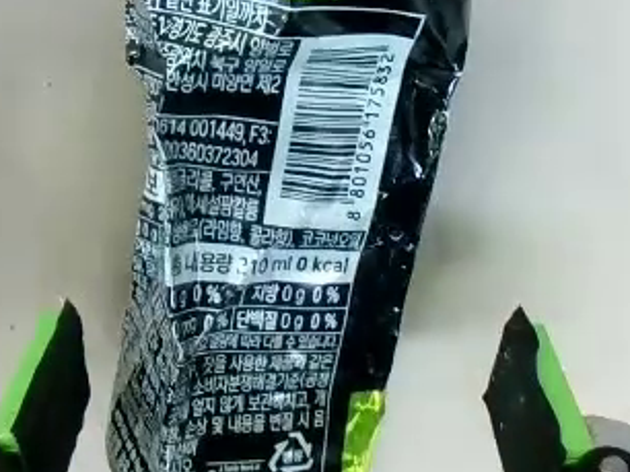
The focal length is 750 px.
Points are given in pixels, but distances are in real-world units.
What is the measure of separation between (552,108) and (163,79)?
0.093 meters

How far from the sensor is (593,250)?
6.86 inches

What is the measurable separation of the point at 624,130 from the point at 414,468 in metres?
0.102

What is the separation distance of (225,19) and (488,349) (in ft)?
0.386

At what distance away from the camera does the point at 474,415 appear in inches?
7.51

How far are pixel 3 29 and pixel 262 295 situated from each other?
0.073 metres

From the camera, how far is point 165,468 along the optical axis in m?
0.123

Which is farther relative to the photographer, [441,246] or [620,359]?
[620,359]

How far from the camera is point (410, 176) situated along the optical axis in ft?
0.358

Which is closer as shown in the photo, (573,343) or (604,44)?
(604,44)

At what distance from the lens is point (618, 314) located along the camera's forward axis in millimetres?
185

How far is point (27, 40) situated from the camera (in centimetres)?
13.2

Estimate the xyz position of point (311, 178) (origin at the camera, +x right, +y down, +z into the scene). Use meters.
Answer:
(0.000, -0.008, 0.104)

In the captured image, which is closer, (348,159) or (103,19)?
(348,159)

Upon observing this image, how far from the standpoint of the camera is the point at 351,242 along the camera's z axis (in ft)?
0.362

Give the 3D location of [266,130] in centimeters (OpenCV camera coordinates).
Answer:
(-0.6, -1.4, 10.1)

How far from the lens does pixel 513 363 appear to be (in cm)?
13.7

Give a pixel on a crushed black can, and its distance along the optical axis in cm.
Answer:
(274, 207), 10.6 cm
